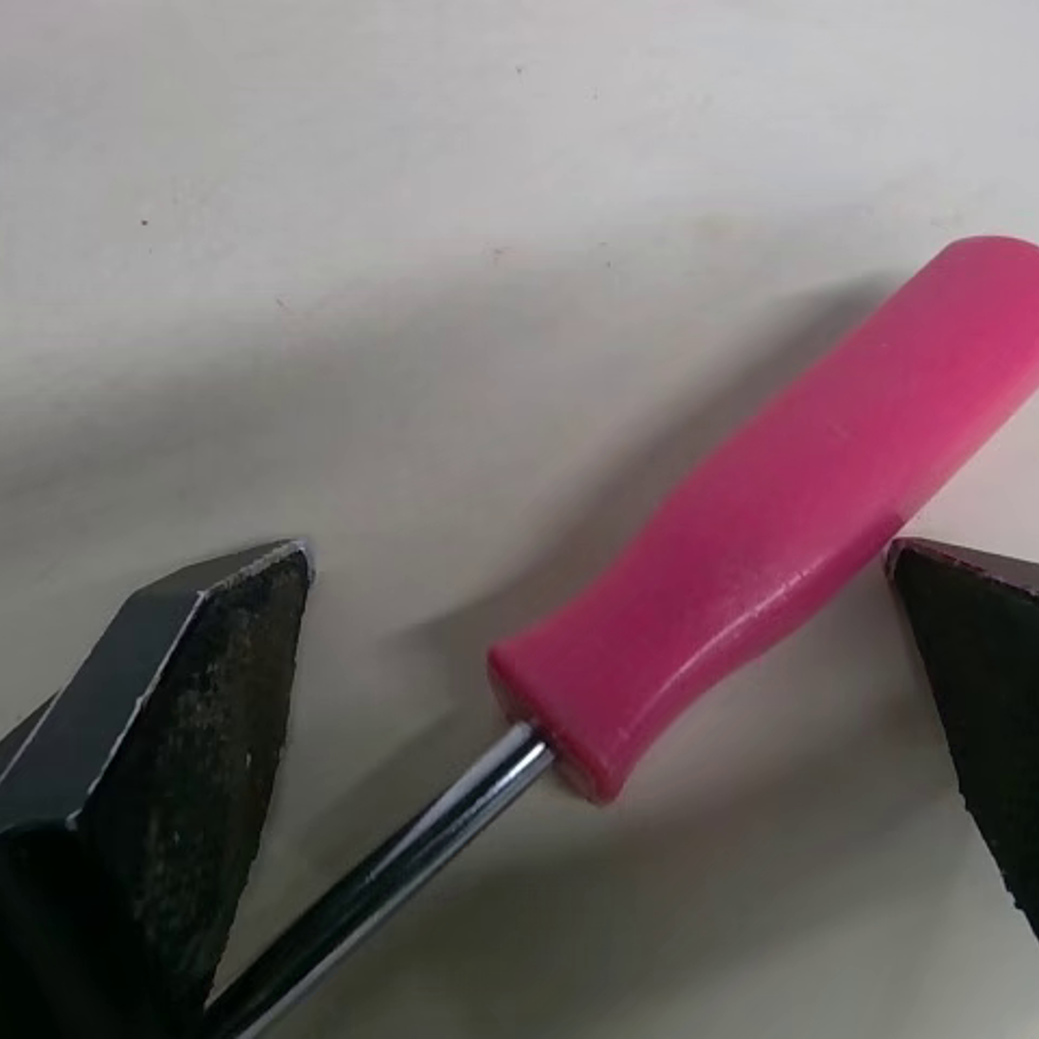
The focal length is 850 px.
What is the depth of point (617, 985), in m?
0.084
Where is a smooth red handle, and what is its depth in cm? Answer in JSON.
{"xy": [825, 475], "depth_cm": 9.0}
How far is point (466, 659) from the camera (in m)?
0.097
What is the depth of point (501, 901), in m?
0.087
